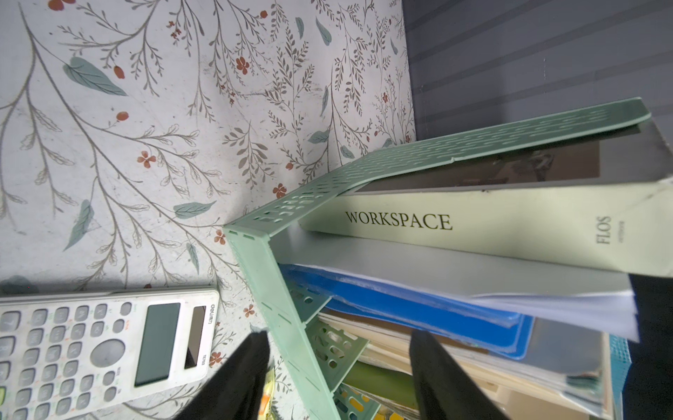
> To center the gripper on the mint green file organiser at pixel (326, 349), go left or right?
Left
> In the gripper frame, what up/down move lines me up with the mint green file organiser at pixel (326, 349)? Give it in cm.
Down 17 centimeters
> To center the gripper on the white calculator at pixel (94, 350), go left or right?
Left
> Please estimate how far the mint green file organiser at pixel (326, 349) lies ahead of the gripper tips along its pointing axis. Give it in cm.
11 centimeters
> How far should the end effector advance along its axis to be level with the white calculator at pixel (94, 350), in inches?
2 inches
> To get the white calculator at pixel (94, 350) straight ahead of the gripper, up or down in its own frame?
Down
